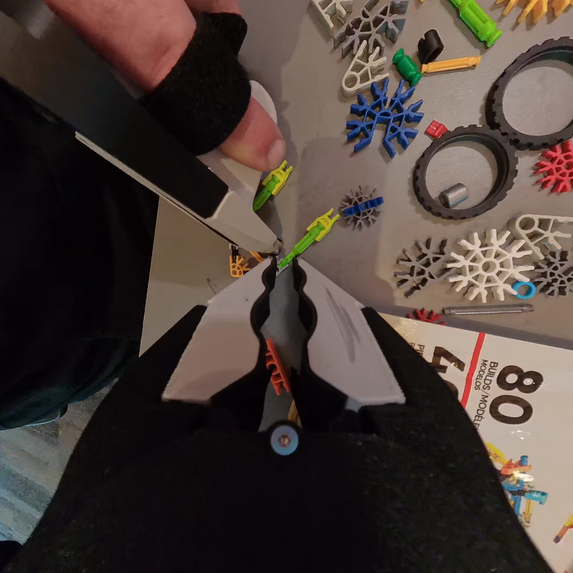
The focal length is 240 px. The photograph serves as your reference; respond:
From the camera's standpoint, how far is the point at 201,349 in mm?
77

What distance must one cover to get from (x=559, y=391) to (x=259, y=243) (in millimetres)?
168

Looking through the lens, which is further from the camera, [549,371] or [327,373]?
[549,371]

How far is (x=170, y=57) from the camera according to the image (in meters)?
0.062

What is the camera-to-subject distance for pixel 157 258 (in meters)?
0.178

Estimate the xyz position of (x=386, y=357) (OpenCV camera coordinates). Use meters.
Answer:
(0.031, 0.022, 0.076)

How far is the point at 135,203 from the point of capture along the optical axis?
0.796 feet

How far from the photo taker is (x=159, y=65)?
0.062 metres

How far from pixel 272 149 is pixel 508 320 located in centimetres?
15.0

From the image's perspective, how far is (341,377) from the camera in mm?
69

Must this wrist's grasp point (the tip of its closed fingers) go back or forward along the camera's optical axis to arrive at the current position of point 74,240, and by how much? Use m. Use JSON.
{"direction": "forward", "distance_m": 0.042}

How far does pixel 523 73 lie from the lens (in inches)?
4.54

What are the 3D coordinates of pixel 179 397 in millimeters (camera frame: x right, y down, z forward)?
(-28, 29, 64)

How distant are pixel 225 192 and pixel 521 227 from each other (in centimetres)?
14.7

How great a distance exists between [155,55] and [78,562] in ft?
0.338

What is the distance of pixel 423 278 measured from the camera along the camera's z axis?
5.38 inches

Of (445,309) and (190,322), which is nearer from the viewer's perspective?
(190,322)

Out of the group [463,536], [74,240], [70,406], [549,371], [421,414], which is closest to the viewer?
[463,536]

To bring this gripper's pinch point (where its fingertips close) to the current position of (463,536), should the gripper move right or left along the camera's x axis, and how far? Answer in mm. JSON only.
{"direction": "right", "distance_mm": 29}

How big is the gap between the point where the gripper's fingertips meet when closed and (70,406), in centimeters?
175.6

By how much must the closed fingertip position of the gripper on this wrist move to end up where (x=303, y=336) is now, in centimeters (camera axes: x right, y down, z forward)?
(1.1, 4.8, 0.7)

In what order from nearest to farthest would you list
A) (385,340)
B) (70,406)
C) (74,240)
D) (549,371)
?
(385,340)
(549,371)
(74,240)
(70,406)

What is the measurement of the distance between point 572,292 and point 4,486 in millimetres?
2734

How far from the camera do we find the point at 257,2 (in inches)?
5.48

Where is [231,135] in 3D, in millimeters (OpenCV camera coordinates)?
(-19, -53, 84)

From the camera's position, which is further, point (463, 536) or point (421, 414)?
point (421, 414)

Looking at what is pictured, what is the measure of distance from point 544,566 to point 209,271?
0.564 ft
